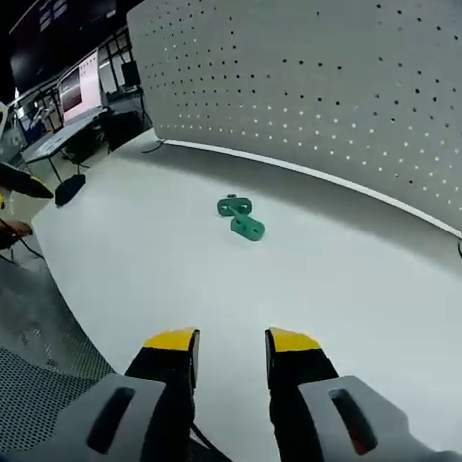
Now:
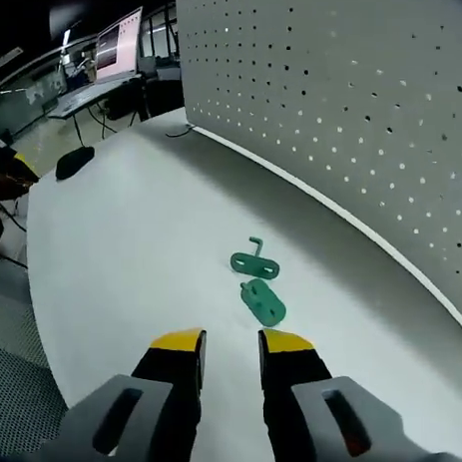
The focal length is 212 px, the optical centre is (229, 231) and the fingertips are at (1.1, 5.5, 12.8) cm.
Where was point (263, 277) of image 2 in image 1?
[243, 212]
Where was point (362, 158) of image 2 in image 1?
[308, 124]
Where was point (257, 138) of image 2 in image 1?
[224, 134]
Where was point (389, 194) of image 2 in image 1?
[334, 142]
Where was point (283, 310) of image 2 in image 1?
[263, 227]
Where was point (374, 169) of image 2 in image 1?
[318, 129]
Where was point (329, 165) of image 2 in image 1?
[286, 138]
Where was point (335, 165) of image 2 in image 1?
[290, 136]
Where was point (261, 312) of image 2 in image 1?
[247, 232]
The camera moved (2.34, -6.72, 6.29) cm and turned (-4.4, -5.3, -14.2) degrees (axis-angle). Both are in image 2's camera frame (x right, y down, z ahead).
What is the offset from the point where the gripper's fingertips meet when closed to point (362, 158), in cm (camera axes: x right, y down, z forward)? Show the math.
Match in image 1: (308, 124)
Lens distortion: too large to triangulate
Depth by eye: about 18.0 cm
Right of the camera: about 14.0 cm
Down from the camera: about -7.7 cm
Offset = (right, down, depth) - fingertips = (14.0, -7.7, 18.0) - (1.1, 5.5, 12.8) = (12.9, -13.2, 5.2) cm
Between the fingers? no
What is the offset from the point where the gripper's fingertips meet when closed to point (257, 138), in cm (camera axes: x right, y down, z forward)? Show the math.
Match in image 1: (224, 134)
Lens distortion: too large to triangulate
Depth by eye: about 28.5 cm
Right of the camera: about 4.2 cm
Down from the camera: about -13.6 cm
Offset = (right, down, depth) - fingertips = (4.2, -13.6, 28.5) - (1.1, 5.5, 12.8) = (3.1, -19.1, 15.7) cm
Between the fingers? no
